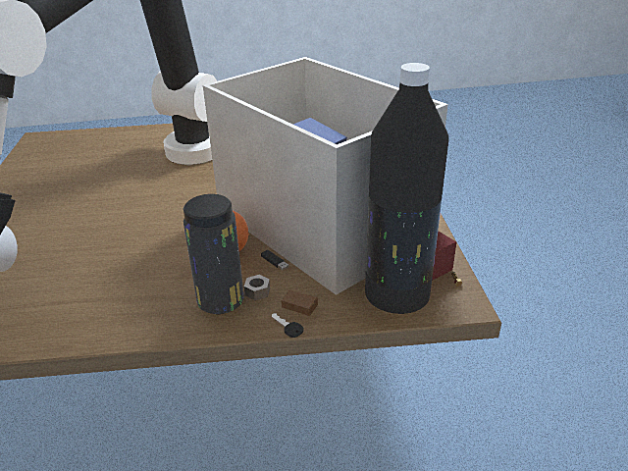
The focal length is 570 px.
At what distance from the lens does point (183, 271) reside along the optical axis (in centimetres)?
83.8

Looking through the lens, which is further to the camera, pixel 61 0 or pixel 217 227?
pixel 61 0

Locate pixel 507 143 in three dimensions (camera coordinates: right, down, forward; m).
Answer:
(0.877, -0.415, 2.620)

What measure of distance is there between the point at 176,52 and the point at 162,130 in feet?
0.952

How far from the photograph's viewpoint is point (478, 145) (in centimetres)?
260.9

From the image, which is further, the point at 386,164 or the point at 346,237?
the point at 346,237

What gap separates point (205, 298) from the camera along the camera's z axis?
0.739 meters

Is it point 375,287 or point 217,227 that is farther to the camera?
point 375,287

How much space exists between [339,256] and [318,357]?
84.0 centimetres

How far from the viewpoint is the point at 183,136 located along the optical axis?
43.95 inches

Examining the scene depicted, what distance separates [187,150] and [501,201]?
1.453 m

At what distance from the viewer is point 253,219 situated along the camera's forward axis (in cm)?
89.2

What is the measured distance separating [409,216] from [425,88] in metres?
0.145

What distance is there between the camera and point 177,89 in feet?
3.472

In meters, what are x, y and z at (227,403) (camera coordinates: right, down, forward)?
(-0.215, 0.417, 1.415)

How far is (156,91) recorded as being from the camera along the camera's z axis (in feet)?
3.528

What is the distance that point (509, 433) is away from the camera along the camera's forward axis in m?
1.334
